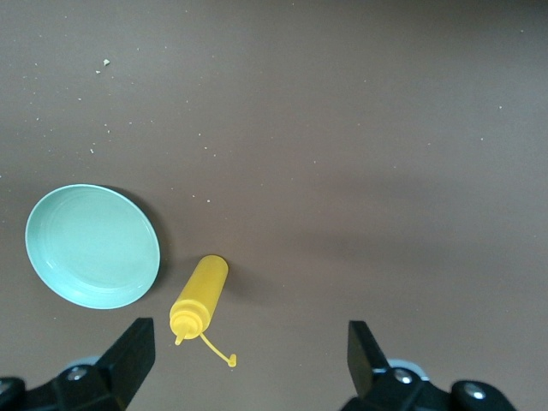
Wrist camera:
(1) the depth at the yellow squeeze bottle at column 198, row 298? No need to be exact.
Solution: About 39 cm.
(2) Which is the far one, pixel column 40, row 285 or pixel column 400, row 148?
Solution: Pixel column 40, row 285.
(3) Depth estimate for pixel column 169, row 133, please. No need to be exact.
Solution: About 46 cm.
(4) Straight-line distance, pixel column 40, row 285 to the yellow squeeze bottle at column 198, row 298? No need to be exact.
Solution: About 32 cm.
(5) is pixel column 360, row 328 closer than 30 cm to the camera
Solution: Yes.
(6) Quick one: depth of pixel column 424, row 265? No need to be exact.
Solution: About 51 cm.
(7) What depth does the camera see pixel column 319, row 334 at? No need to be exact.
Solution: About 54 cm.
